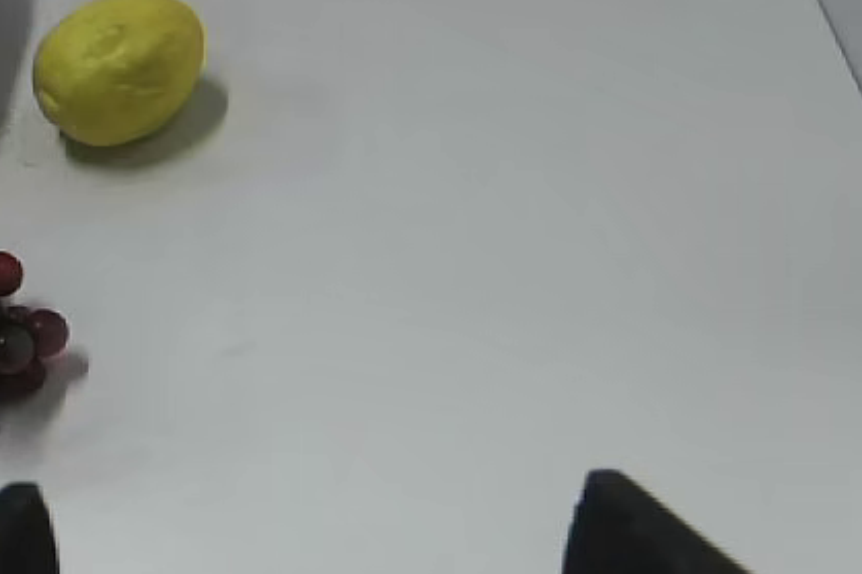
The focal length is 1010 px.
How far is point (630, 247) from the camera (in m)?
0.439
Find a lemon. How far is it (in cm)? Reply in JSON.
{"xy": [120, 64], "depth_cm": 43.0}
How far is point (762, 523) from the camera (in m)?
0.362
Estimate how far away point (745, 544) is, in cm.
35.7
